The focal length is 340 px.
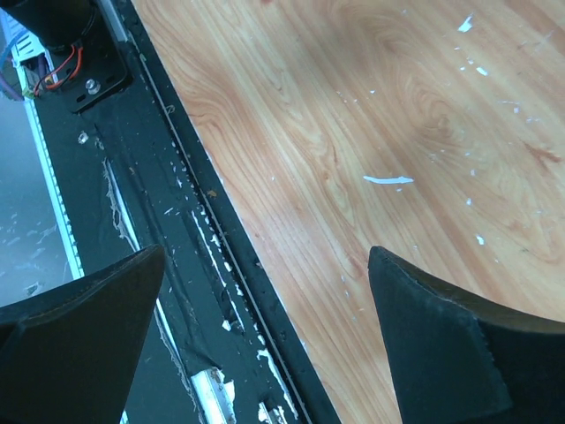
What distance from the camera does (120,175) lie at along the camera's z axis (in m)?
0.304

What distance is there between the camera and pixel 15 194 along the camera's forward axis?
32.7 centimetres

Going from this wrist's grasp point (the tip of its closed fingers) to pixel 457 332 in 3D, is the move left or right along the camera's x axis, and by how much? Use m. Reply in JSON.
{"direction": "right", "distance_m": 0.046}

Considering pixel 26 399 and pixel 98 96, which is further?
pixel 98 96

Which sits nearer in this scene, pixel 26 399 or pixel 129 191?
pixel 26 399

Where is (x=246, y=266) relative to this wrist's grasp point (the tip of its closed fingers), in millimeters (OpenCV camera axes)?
(-19, 23, 111)

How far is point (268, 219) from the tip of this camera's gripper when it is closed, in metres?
0.114

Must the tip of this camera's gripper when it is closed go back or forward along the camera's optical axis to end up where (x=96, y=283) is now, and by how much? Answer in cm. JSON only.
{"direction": "back", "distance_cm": 4.9}

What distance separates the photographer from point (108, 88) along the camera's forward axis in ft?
1.066

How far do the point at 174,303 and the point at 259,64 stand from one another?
0.694 ft

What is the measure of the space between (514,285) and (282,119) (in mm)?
200

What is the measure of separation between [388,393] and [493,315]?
0.554 ft

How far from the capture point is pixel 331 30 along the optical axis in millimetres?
290

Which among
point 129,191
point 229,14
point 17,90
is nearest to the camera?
point 129,191

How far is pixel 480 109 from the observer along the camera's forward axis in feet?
0.800

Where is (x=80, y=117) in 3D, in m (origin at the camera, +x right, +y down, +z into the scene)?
(-0.193, -0.089, 0.330)

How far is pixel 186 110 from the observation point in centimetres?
30.6

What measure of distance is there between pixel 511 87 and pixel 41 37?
1.362ft

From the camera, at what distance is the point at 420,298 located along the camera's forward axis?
3.79 inches

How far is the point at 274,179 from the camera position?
26.9 cm

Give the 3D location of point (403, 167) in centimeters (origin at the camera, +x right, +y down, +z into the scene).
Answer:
(8.9, -3.1, 24.7)

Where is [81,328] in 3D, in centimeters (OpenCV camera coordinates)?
(-5.2, 3.1, 8.9)

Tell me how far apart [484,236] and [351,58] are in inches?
6.64

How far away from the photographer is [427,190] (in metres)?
0.239

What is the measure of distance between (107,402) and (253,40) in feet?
0.967

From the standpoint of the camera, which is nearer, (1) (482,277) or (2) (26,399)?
(2) (26,399)

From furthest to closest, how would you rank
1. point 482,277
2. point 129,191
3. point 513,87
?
point 129,191, point 513,87, point 482,277
